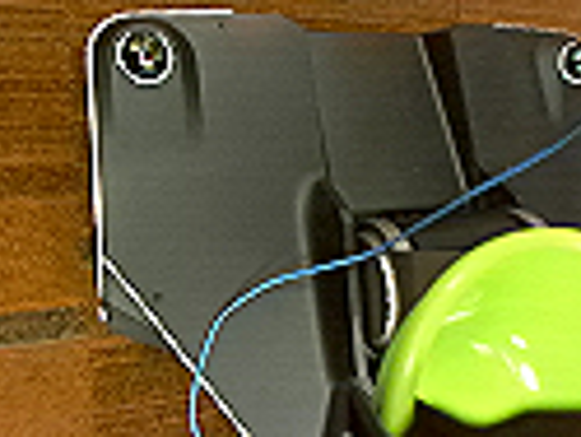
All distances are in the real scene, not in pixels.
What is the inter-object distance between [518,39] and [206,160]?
0.445m

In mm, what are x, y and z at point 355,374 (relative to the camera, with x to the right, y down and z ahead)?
(60, 144, 389)

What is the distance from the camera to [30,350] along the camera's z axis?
63.6 centimetres

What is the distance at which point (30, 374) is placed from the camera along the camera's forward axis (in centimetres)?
63.4

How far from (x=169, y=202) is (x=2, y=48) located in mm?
466

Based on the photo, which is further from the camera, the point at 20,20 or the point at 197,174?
the point at 20,20

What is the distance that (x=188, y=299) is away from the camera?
38.8cm

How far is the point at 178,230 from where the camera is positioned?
15.78 inches

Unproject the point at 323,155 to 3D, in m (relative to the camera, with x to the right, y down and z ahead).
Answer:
(0.034, -0.066, 0.443)

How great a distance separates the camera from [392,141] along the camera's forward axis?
518mm

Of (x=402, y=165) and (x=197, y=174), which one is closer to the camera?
(x=197, y=174)

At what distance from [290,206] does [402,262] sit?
0.427ft

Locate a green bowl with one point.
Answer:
(536, 332)

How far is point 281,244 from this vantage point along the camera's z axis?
0.415 metres

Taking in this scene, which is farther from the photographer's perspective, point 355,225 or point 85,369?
point 85,369

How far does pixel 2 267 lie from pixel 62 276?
0.085 m

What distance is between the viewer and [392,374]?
131 mm

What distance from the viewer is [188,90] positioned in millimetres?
428
